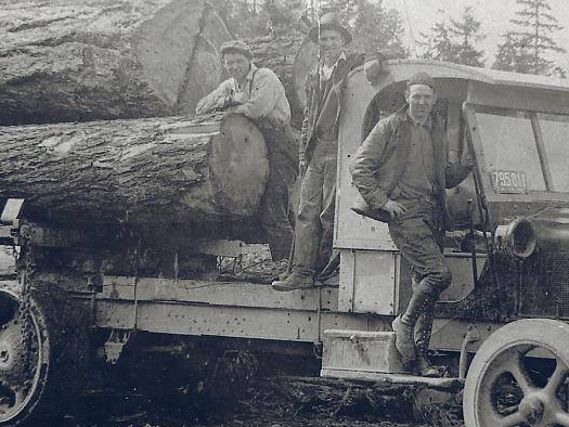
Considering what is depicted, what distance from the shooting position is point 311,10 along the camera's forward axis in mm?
9525

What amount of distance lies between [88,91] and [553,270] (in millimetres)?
3742

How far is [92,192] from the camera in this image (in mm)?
6083

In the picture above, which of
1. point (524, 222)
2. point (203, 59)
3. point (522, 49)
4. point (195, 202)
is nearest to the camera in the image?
point (524, 222)

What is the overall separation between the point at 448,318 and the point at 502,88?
4.96ft

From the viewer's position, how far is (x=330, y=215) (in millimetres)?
5728

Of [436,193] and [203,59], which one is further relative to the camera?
[203,59]

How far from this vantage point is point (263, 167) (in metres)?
6.29

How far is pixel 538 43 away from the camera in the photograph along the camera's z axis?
616 inches

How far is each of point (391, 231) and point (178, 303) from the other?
6.39 ft

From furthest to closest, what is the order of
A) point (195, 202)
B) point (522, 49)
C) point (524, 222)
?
point (522, 49)
point (195, 202)
point (524, 222)

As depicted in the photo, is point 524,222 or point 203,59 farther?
point 203,59

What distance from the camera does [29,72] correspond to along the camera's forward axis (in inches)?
258

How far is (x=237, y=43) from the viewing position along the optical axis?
6.38m

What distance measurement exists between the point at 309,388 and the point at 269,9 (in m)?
3.90

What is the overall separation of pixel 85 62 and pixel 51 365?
91.4 inches

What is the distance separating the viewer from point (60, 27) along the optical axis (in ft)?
22.0

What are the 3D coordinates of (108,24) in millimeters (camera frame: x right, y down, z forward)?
(-1401, -1508, 6675)

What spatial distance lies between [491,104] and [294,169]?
1.76m

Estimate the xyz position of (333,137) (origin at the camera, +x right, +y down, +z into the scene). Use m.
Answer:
(0.34, -0.53, 5.77)

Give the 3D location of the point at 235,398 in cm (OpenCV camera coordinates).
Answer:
(-44, 168, 745)

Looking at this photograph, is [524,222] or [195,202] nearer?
[524,222]

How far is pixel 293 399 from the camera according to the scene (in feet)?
24.1
